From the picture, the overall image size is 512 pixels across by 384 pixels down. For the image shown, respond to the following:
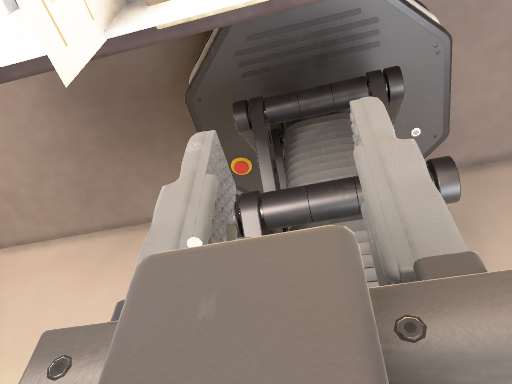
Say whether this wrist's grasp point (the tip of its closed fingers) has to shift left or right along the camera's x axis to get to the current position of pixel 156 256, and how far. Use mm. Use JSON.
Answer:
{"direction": "left", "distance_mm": 26}

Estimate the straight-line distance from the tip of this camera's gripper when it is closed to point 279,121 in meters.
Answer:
0.519

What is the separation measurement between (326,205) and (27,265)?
1.287m

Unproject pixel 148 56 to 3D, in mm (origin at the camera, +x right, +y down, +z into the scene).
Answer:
(-268, -338, 1057)

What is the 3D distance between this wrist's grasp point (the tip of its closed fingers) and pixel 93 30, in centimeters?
14.6

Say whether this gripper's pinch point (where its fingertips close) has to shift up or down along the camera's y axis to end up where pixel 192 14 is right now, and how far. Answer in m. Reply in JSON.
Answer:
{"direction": "up", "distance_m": 0.082}

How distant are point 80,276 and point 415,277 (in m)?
1.364

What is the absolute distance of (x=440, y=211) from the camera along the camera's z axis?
3.72 inches

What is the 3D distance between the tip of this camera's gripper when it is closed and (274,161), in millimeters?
524

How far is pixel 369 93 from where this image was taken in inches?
25.00

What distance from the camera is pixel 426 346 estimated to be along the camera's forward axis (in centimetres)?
6.2

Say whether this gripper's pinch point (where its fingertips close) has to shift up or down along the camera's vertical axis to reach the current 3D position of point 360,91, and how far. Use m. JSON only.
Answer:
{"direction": "up", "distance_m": 0.133}

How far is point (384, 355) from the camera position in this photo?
6.3 cm

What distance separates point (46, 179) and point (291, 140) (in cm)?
90.9

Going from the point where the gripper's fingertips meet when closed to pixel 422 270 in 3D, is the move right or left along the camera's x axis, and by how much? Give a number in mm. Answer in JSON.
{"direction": "right", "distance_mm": 20}

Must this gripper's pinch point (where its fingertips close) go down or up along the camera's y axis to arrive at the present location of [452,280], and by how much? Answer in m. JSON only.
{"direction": "down", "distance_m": 0.031}

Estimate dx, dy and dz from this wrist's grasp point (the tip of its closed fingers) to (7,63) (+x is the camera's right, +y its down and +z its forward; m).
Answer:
(-0.163, -0.061, 0.100)

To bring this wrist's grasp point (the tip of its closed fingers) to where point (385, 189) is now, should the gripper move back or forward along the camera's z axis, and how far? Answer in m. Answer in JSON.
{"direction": "back", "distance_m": 0.051}

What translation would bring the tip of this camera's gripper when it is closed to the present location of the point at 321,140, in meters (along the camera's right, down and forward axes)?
(0.100, -0.071, 0.567)

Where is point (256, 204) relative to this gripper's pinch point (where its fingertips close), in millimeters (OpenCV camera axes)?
(-11, 30, 312)
